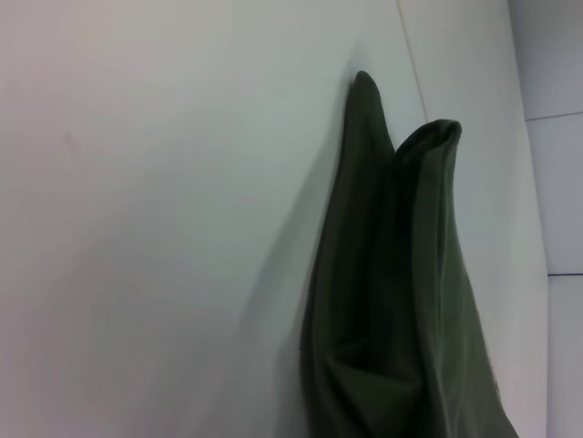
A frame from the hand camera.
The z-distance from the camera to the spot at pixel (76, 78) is 4.6 inches.
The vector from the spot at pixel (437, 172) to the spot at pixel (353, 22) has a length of 3.4 inches.
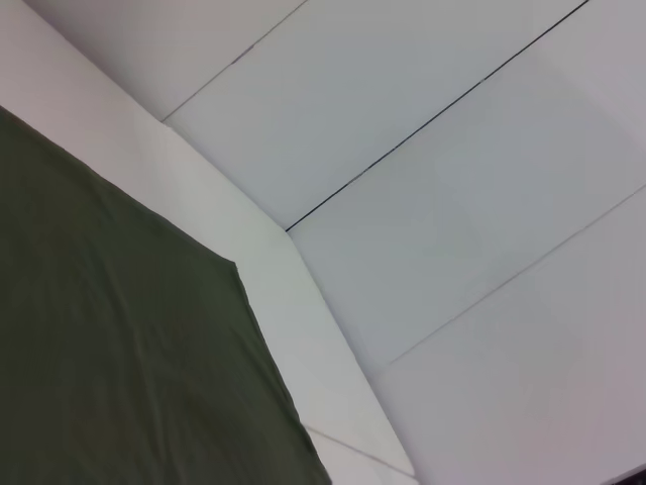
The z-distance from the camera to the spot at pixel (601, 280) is 37.3 inches.
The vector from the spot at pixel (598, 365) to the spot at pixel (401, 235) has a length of 16.0 inches.
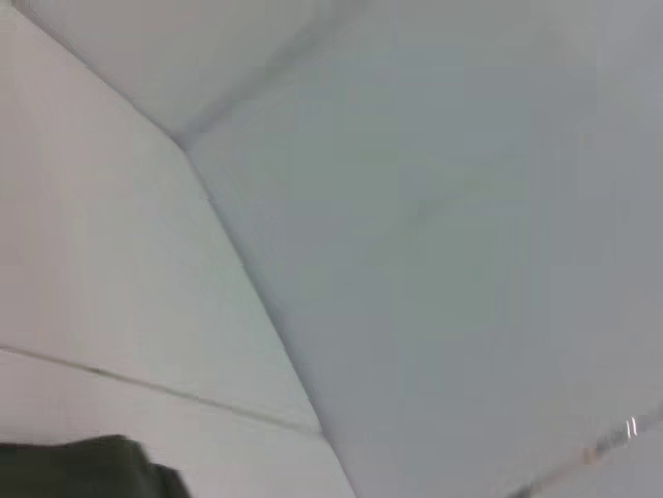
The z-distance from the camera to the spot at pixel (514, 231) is 34.1 inches.
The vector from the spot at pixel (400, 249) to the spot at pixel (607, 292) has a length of 11.0 inches.
